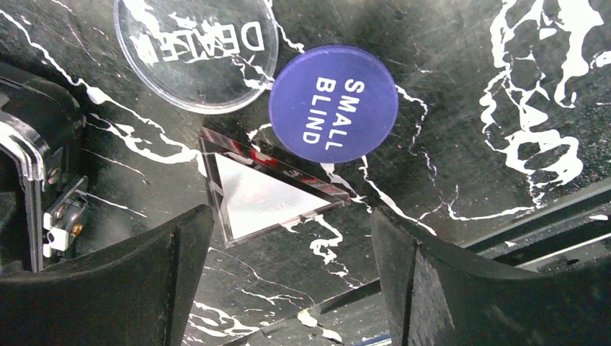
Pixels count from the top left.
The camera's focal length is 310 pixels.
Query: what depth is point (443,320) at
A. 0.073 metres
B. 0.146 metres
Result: A. 0.073 metres
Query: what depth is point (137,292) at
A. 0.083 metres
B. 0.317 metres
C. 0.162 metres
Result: A. 0.083 metres
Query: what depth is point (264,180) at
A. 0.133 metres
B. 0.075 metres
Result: A. 0.133 metres
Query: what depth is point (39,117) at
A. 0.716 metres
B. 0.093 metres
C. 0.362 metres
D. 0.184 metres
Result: B. 0.093 metres
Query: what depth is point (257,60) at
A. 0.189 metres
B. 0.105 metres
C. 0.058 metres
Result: B. 0.105 metres
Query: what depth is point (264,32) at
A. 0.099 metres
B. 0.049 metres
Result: A. 0.099 metres
